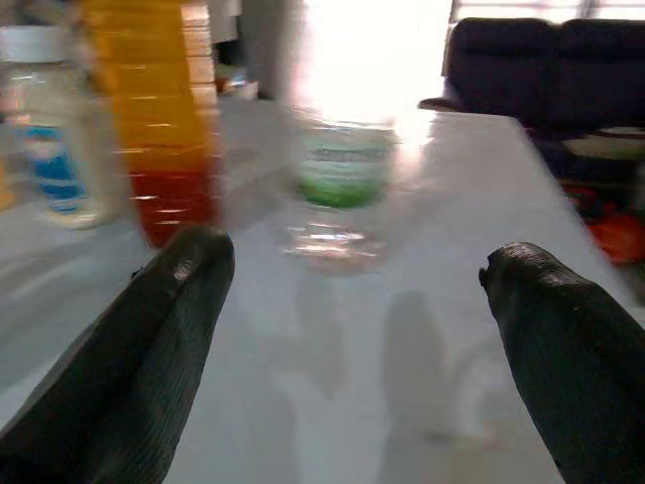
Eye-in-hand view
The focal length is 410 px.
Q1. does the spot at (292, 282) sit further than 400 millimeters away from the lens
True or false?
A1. False

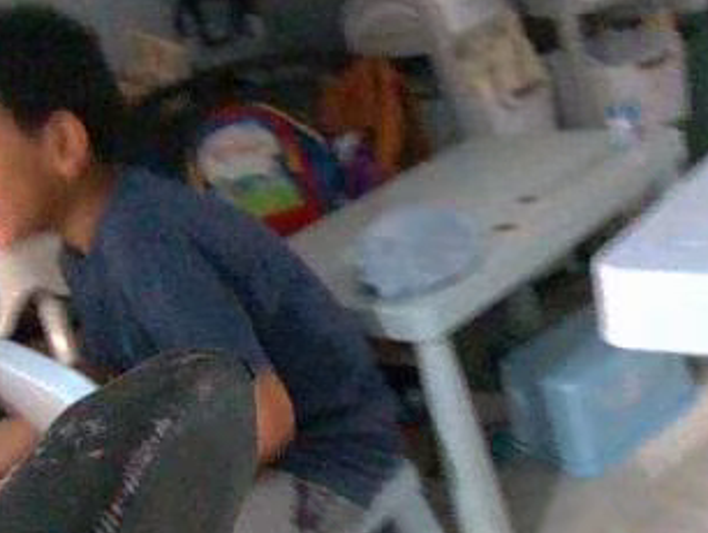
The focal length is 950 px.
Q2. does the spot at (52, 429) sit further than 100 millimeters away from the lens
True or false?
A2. False

